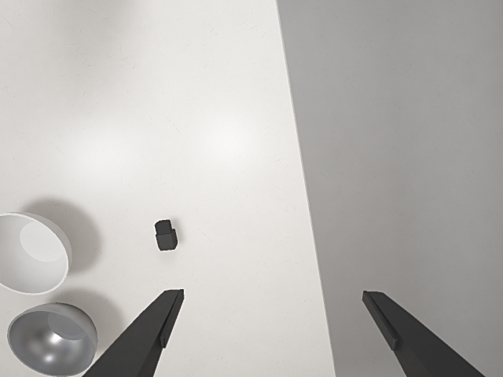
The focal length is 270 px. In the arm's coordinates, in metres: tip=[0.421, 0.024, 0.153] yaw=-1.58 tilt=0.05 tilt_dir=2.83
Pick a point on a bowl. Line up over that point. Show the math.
Bowl: at (32, 254)
Spot straight below the gripper: (263, 173)
Gap right in the image ≈ -0.324 m
Gap up in the image ≈ -0.121 m
Image right, in the arm's axes = (cos(yaw), sin(yaw)) = (cos(-1.58), sin(-1.58)) = (-0.009, -1.000)
Image up, in the arm's axes = (-sin(yaw), cos(yaw)) = (1.000, -0.009)
Move = gap right · image right + gap up · image up = -0.324 · (-0.009, -1.000) + (-0.121) · (1.000, -0.009) = (-0.118, 0.325) m
Target = tip + move = (0.421, 0.024) + (-0.118, 0.325) = (0.303, 0.349) m
Distance to move = √((-0.118)² + 0.325²) = 0.346 m
Lined up to begin with (within 0.02 m)? 0.346 ≥ 0.02, so no
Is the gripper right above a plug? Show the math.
Plug: at (166, 236)
Spot straight below the gripper: (263, 173)
Gap right in the image ≈ -0.126 m
Gap up in the image ≈ -0.082 m
Image right, in the arm's axes = (cos(yaw), sin(yaw)) = (cos(-1.58), sin(-1.58)) = (-0.009, -1.000)
Image up, in the arm's axes = (-sin(yaw), cos(yaw)) = (1.000, -0.009)
Move = gap right · image right + gap up · image up = -0.126 · (-0.009, -1.000) + (-0.082) · (1.000, -0.009) = (-0.081, 0.127) m
Target = tip + move = (0.421, 0.024) + (-0.081, 0.127) = (0.340, 0.151) m
Distance to move = √((-0.081)² + 0.127²) = 0.151 m
Lined up (within 0.02 m)? 0.151 ≥ 0.02, so no
